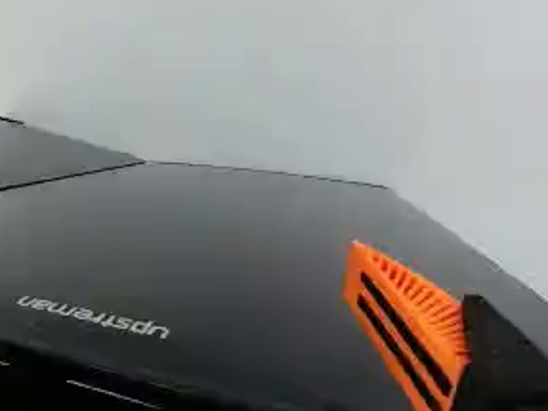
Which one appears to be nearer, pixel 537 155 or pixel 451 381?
pixel 451 381

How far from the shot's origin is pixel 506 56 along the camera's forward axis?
0.862 meters

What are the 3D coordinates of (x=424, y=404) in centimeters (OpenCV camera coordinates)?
(4.0, 5.5, 14.7)

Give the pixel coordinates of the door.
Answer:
(151, 234)

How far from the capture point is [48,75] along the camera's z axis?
3.046 feet

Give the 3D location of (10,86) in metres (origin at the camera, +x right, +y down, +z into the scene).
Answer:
(-0.606, -0.273, 0.940)

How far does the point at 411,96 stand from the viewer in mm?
884

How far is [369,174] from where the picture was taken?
912 millimetres

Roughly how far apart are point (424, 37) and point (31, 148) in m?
0.713

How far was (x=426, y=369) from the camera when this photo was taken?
5.72 inches

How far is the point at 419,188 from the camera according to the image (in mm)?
906

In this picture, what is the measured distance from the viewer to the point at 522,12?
0.849 metres

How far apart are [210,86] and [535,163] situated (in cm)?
58.2

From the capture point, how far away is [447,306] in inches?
6.44

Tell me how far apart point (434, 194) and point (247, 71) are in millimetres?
409

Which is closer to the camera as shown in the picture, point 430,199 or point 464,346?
point 464,346

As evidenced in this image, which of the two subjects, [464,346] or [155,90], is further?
[155,90]

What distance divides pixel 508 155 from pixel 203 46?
1.906 feet
